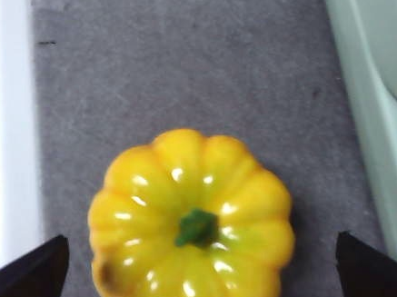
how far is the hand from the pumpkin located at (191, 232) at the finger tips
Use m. ~0.012m
